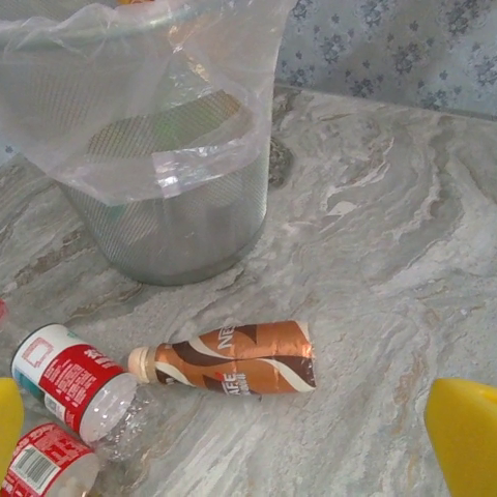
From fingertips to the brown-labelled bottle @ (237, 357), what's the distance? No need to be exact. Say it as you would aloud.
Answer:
Twenty-four centimetres.
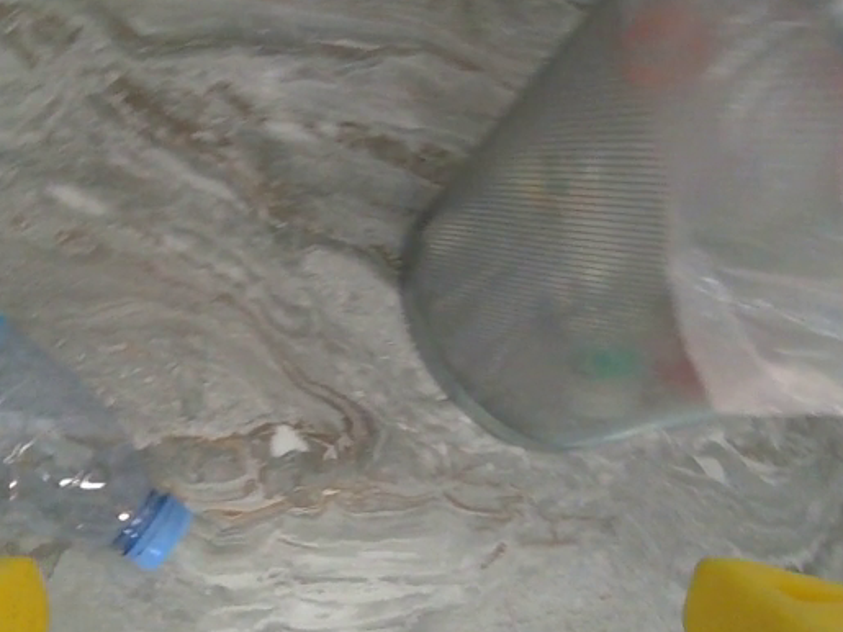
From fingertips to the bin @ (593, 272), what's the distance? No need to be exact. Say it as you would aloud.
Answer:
Twenty-five centimetres.
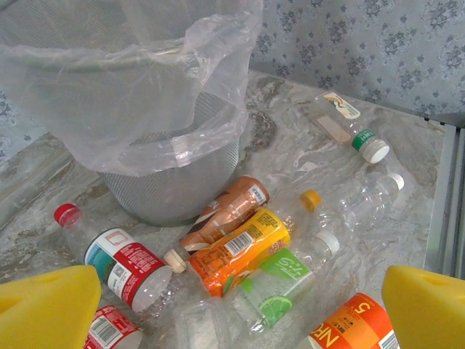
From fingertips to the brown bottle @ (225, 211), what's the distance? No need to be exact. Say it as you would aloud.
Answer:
Twenty-nine centimetres.
